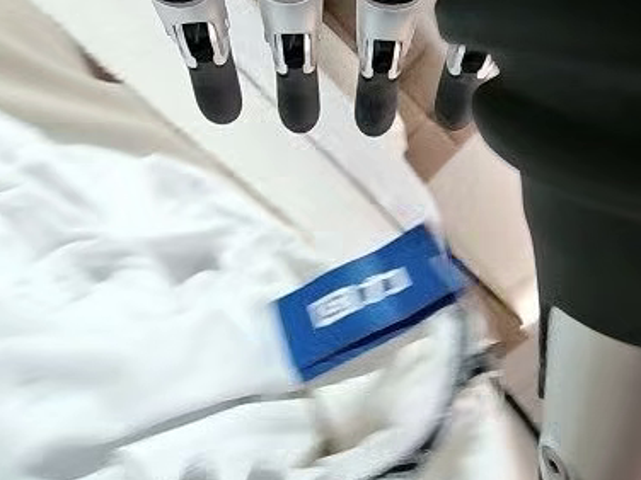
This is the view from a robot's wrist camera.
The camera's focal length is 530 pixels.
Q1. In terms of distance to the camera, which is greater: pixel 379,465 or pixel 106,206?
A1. pixel 106,206

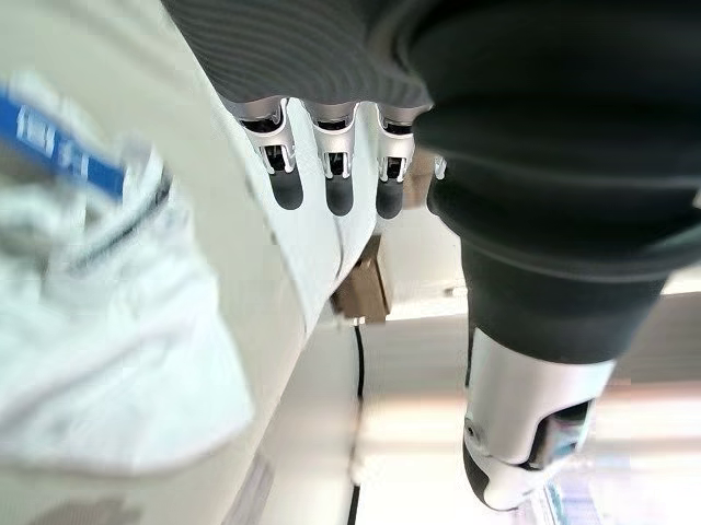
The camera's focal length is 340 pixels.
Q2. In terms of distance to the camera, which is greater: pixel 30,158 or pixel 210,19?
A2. pixel 30,158

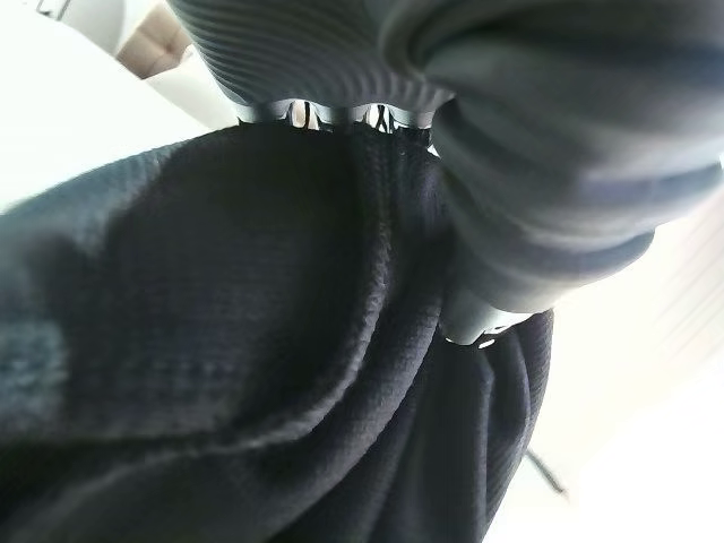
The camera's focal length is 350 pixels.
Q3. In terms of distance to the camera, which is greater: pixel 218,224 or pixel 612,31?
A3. pixel 218,224

